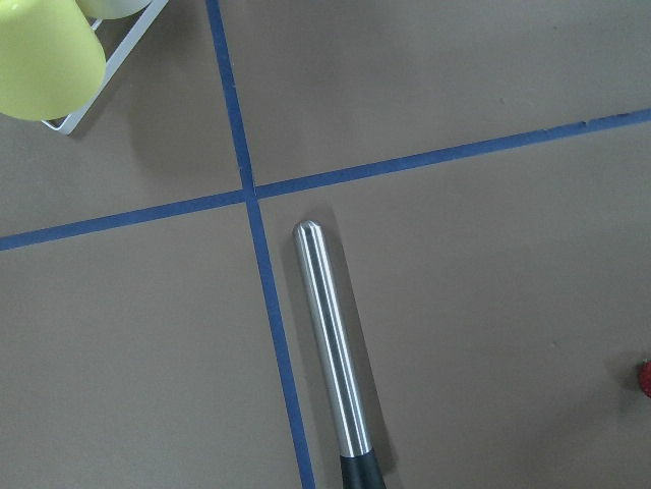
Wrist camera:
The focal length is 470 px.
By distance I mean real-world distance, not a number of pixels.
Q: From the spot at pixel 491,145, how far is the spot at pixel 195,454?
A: 32.6 cm.
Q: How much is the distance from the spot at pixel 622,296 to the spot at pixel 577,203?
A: 8.0 cm.
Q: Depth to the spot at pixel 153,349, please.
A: 35.8 cm.
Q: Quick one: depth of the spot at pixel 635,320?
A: 36.3 cm.
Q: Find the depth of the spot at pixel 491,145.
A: 36.6 cm.
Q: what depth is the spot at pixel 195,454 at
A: 35.6 cm.
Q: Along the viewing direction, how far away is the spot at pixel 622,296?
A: 36.4 cm.
